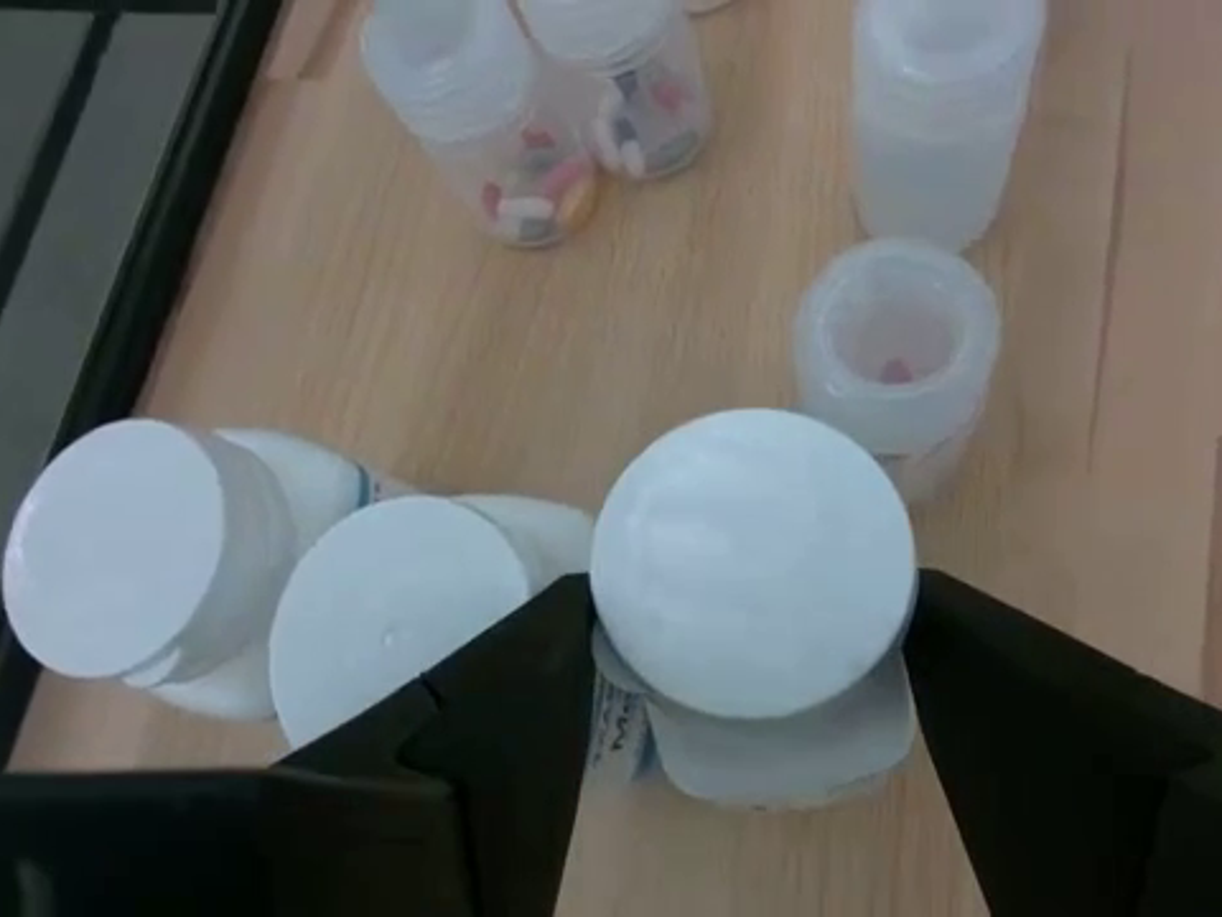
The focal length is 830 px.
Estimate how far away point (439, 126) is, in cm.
17.6
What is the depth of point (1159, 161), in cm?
33.8
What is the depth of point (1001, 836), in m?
0.08
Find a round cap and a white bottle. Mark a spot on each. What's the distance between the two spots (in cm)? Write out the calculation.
Round cap: at (752, 556), depth ≈ 9.9 cm
White bottle: at (169, 520), depth ≈ 12.0 cm
Gap across the image ≈ 8.3 cm
Depth gap = 12.0 − 9.9 = 2.1 cm
Distance = √(gap across the image² + depth gap²) = √(8.3² + 2.1²) = 8.6 cm
